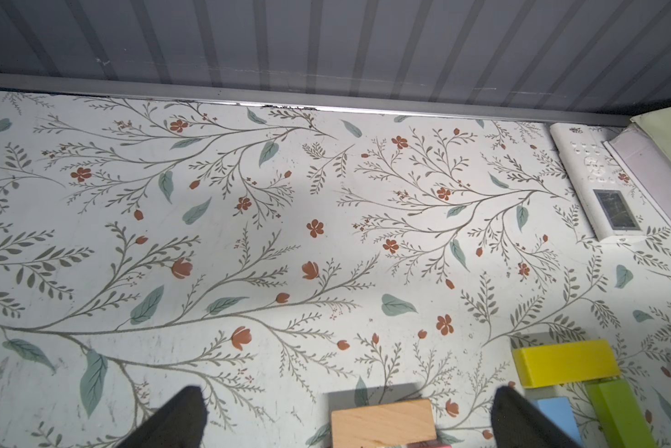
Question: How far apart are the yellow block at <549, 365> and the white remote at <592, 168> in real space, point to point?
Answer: Roughly 240 mm.

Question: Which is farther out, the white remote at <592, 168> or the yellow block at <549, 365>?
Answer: The farther one is the white remote.

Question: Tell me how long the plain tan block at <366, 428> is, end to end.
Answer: Roughly 75 mm at its longest.

